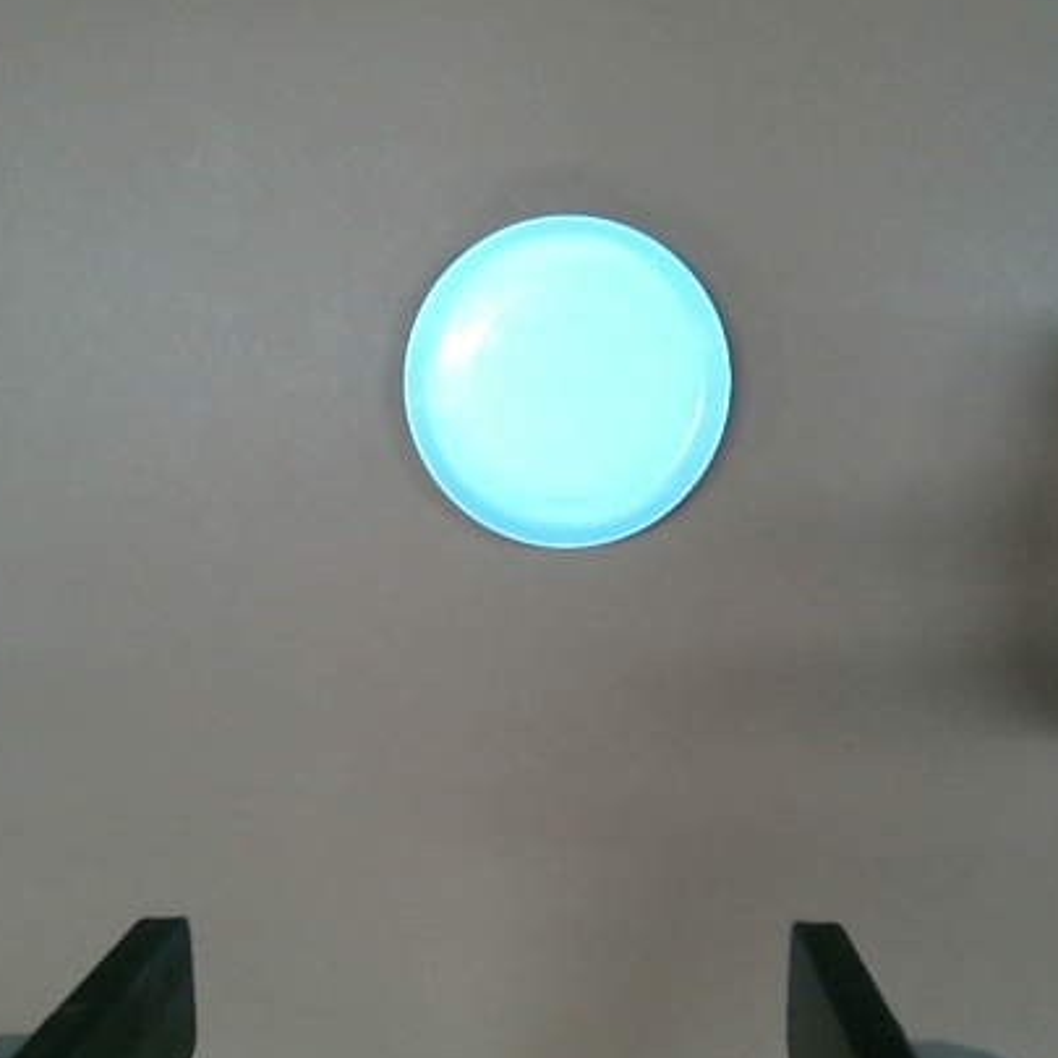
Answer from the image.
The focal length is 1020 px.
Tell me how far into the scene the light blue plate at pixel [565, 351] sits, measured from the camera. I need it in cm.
Around 58.2 cm.
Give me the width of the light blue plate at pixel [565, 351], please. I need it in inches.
Around 7.3 in.
